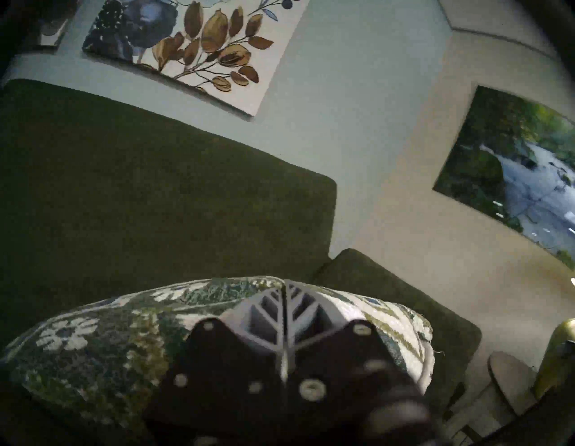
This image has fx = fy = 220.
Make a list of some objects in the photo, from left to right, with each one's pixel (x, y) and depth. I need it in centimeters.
- dark green sofa: [101, 198]; 33.3 cm
- floral canvas painting: [231, 51]; 64.7 cm

